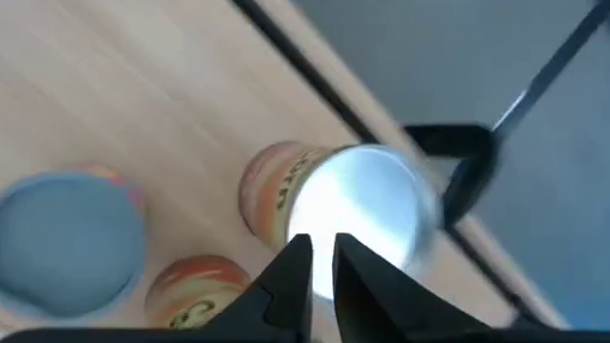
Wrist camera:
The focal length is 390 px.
| depth of the point at (450, 105) | 1.145 meters |
| the point at (508, 191) depth value | 1.283 meters |
| range to the point at (253, 94) | 0.228 meters |
| distance from camera to the point at (549, 47) | 1.246 meters |
| depth reading for the point at (197, 22) | 0.215 meters |
